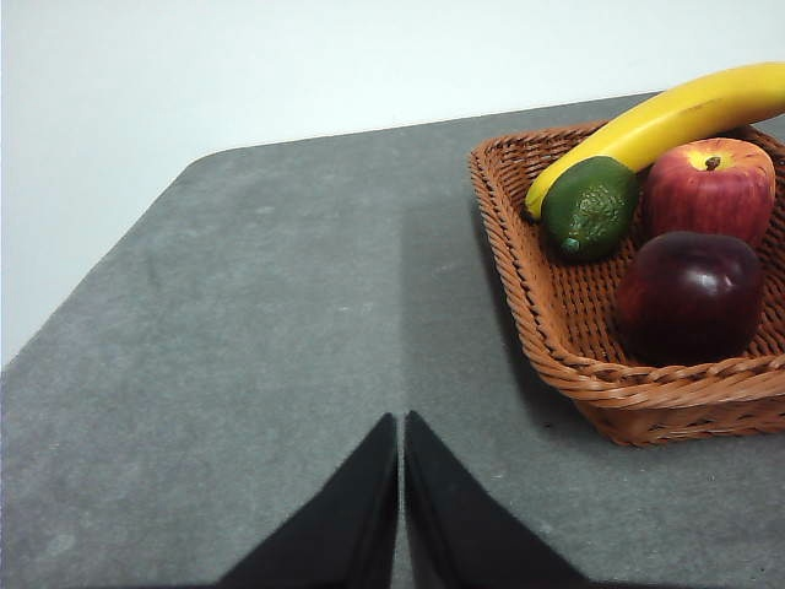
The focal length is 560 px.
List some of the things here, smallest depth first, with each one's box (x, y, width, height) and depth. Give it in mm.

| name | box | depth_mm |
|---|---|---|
| dark red apple | [616, 232, 148, 134] | 244 |
| red apple | [641, 137, 134, 111] | 299 |
| brown wicker basket | [469, 121, 316, 324] | 324 |
| green avocado | [542, 156, 98, 105] | 335 |
| yellow banana | [525, 61, 260, 159] | 371 |

